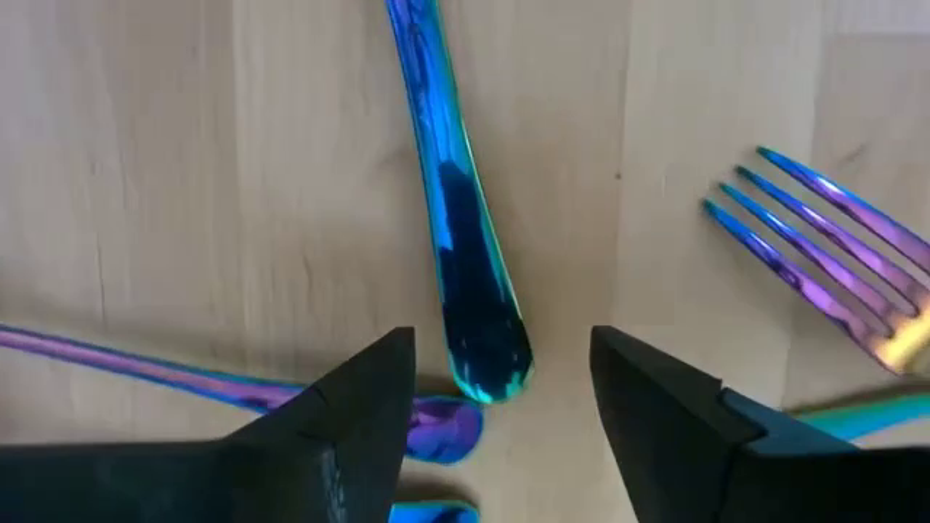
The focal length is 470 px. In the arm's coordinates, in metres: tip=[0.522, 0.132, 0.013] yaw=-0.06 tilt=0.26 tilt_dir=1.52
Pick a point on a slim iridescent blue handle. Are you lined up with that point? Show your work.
Slim iridescent blue handle: pixel (462, 253)
Going straight down, the gripper lands at: (512, 346)
Gap right in the image ≈ -0.012 m
Gap up in the image ≈ 0.022 m
Image right, in the arm's axes = (cos(yaw), sin(yaw)) = (cos(-0.06), sin(-0.06)) = (0.998, -0.060)
Image up, in the arm's axes = (-sin(yaw), cos(yaw)) = (0.060, 0.998)
Move = gap right × image right + gap up × image up = -0.012 × (0.998, -0.060) + 0.022 × (0.060, 0.998) = (-0.011, 0.023) m
Goal = tip + move = (0.522, 0.132) + (-0.011, 0.023) = (0.511, 0.155) m
Length of the move = √((-0.011)² + 0.023²) = 0.025 m
Lined up (within 0.02 m)? 0.025 ≥ 0.02, so no
